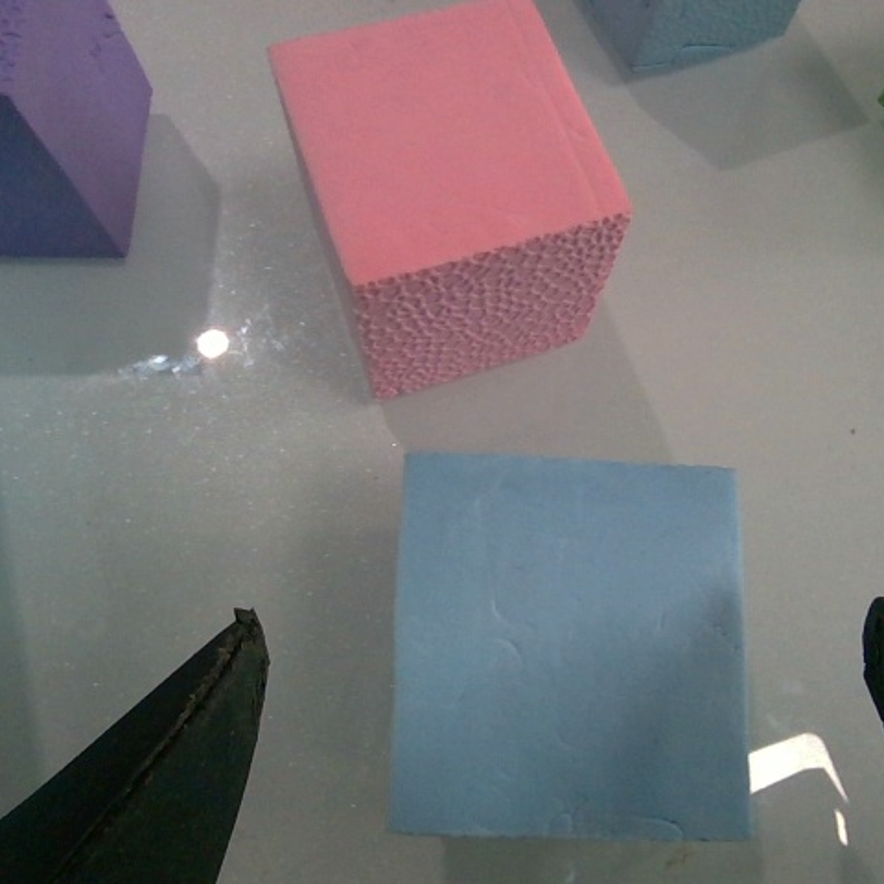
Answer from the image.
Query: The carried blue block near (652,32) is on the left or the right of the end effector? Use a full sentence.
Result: To line up with the carried blue block near (652,32), the gripper must shift right.
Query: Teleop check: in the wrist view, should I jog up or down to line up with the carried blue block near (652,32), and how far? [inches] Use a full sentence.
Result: From the hand camera's perspective, the carried blue block near (652,32) is offset from the gripper centerline by 2.7 inches up.
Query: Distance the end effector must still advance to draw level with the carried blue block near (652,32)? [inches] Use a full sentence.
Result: In the pointing direction, the distance still to close between the jaws and the carried blue block near (652,32) is 7.0 inches.
